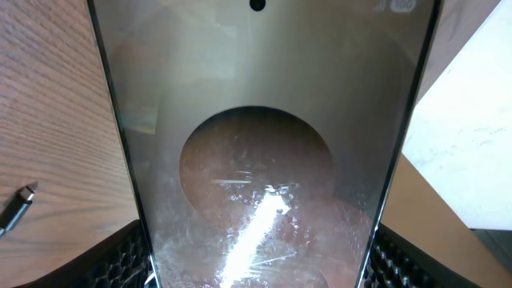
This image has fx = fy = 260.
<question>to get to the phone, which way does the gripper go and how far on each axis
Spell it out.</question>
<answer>zero centimetres to the right / six centimetres up / zero centimetres back</answer>
